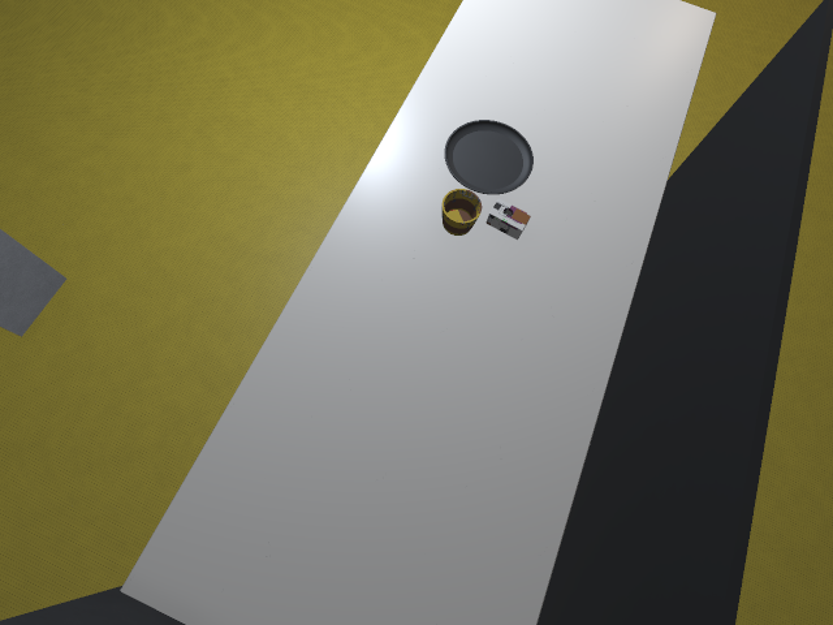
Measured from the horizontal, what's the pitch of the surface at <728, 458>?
~90°
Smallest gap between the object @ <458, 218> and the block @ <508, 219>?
~2.4 centimetres
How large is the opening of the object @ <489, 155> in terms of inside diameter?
~19.6 centimetres
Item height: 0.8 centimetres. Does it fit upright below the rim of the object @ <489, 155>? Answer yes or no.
yes
